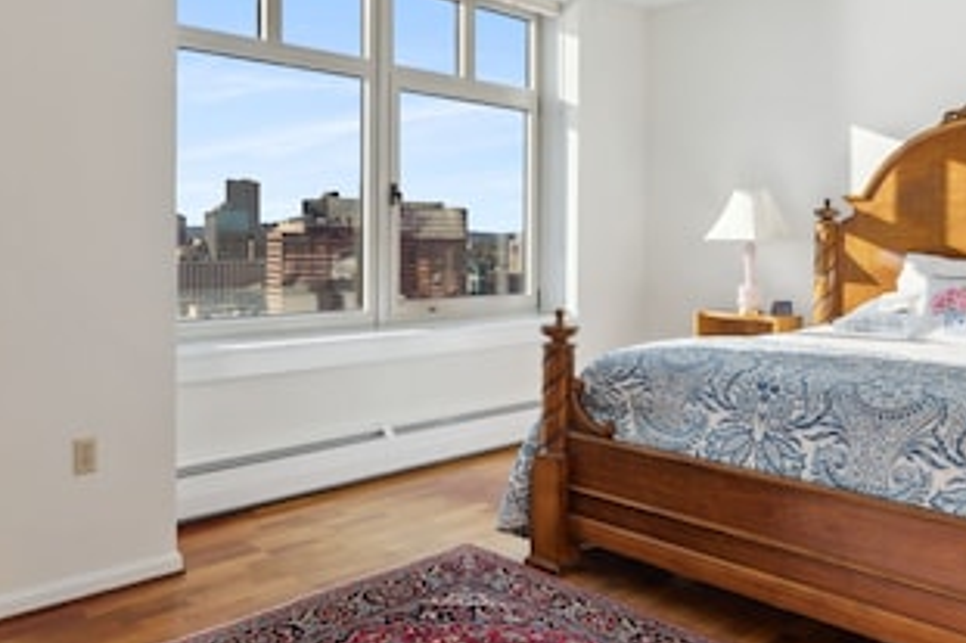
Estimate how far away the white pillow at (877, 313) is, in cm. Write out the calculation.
Opposite edges: (832, 323), (923, 323)
Real span ≈ 35.5 cm
Span in pixels = 923 - 832 = 91 px
Focal length ≈ 910 px
Distance from the camera = focal length * real span / span in pixels = 910 * 35.5 / 91 = 355.0 cm
